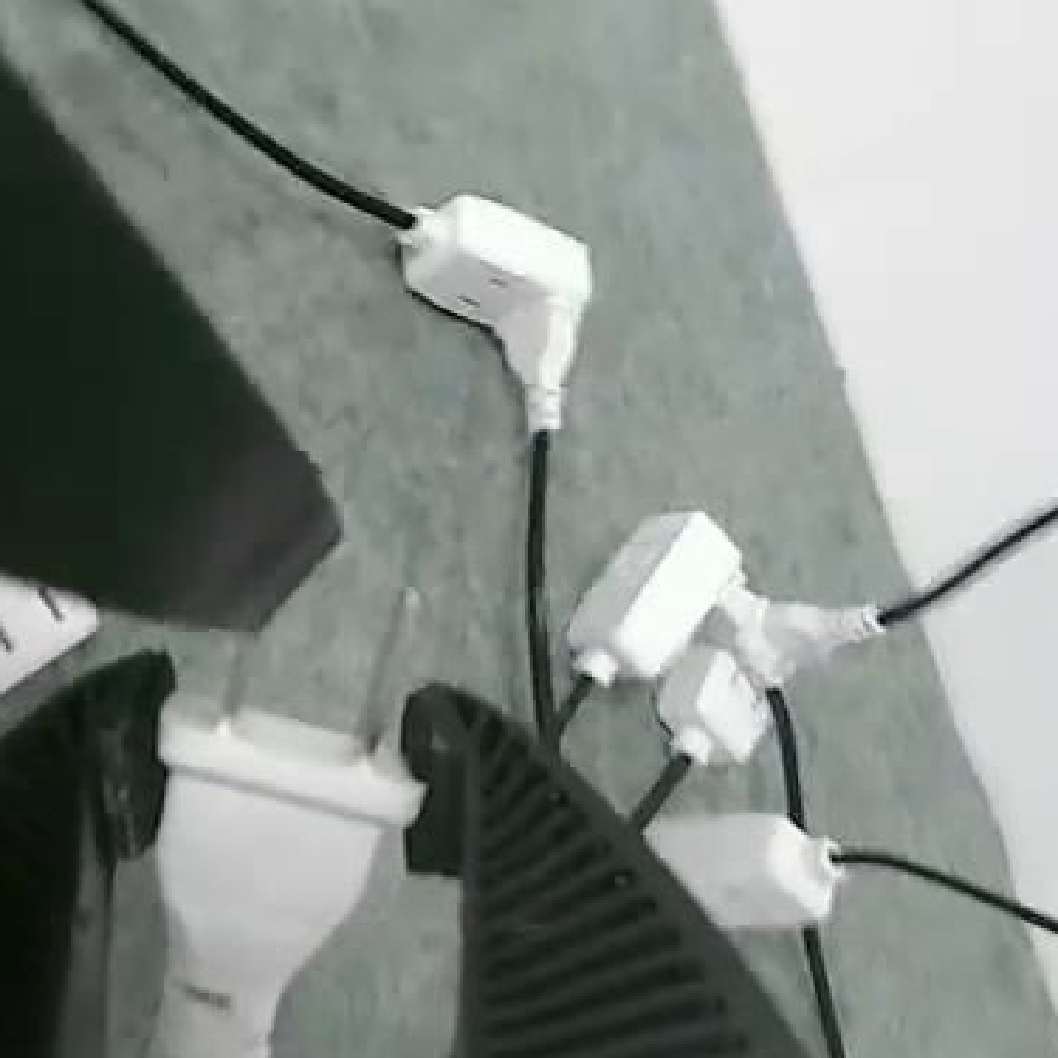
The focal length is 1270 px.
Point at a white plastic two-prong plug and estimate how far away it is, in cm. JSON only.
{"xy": [478, 258], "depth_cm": 34.0}
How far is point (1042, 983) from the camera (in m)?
0.485
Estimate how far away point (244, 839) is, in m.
0.119
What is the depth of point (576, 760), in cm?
36.0
